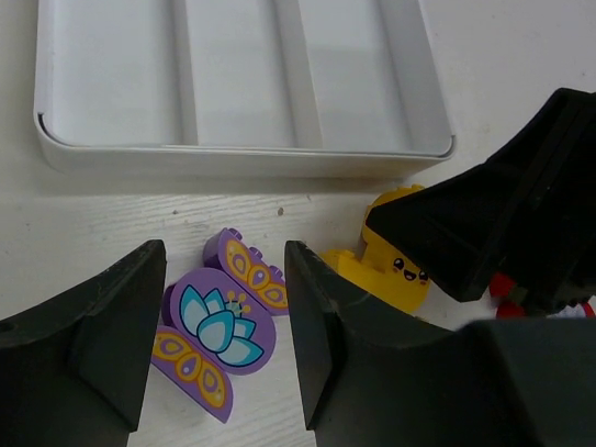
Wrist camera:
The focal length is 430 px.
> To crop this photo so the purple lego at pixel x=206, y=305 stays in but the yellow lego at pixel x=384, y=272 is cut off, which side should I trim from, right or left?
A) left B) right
B
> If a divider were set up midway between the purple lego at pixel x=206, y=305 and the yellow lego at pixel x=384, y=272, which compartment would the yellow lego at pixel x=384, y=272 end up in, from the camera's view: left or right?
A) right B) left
A
